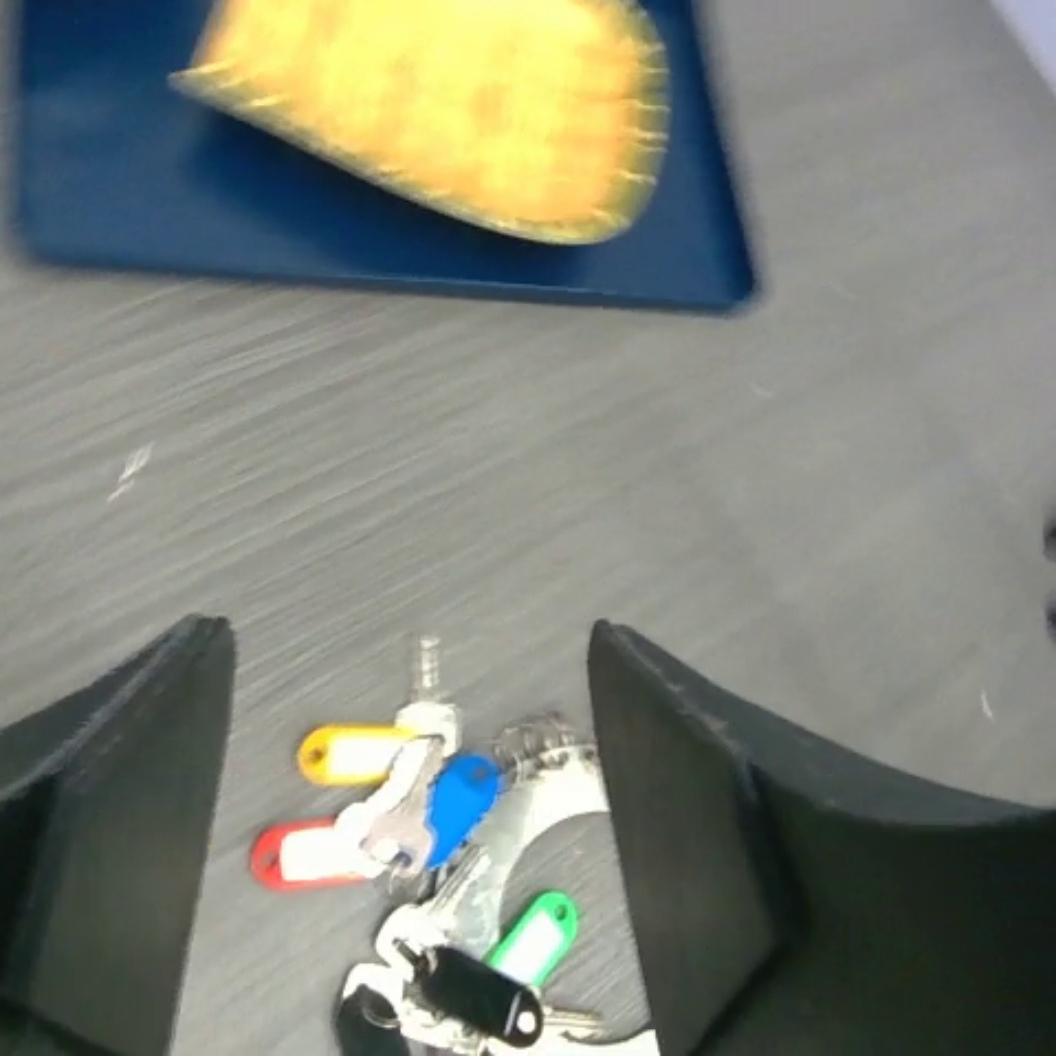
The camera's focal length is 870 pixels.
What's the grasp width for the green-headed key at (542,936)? 0.9 in
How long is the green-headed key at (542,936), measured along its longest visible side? 1.4 in
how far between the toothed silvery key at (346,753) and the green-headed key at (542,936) 4.0 in
